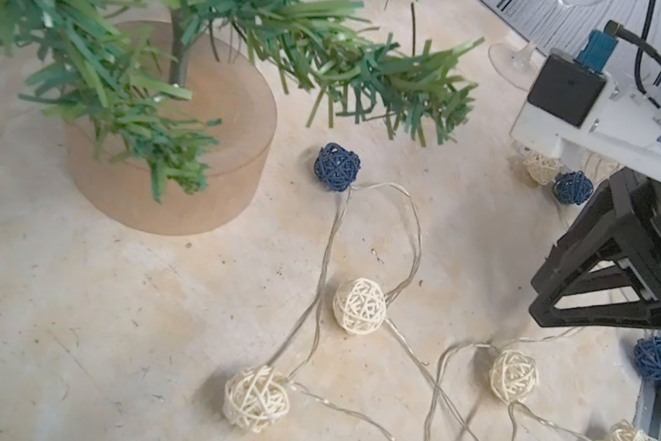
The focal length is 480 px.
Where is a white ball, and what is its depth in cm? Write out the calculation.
Pixel: (357, 304)
Endpoints: (332, 306), (386, 306)
Apparent span = 386 - 332 = 54 px
True span ≈ 2.9 cm
Distance = focal length · true span / apparent span = 480 · 2.9 / 54 = 25.8 cm
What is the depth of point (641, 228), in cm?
24.0
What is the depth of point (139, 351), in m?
0.228
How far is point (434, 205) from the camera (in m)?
0.364
